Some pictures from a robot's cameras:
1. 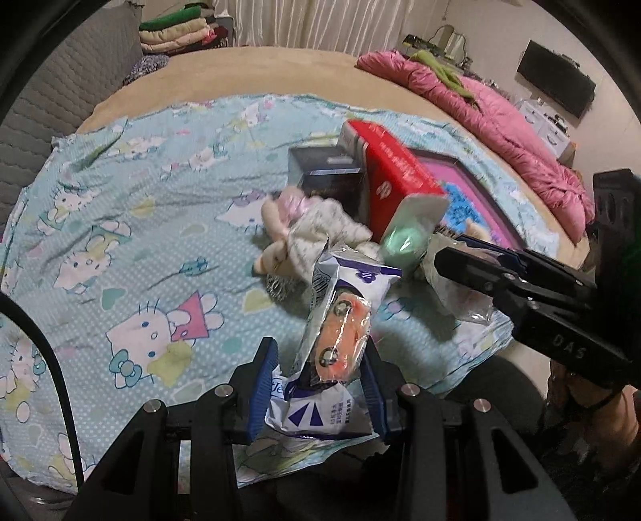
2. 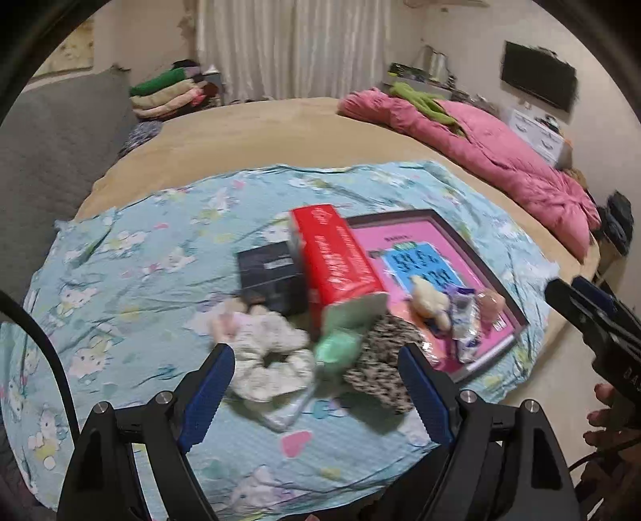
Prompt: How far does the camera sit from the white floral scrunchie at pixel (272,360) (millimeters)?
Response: It's about 257 mm away.

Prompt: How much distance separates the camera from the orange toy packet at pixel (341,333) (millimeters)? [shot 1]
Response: 103 mm or so.

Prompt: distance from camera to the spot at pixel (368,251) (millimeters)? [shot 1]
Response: About 230 mm from the camera.

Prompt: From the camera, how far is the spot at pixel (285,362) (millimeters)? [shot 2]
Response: The spot at pixel (285,362) sits about 250 mm away.

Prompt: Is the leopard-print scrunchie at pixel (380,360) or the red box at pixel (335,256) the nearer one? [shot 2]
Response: The nearer one is the leopard-print scrunchie.

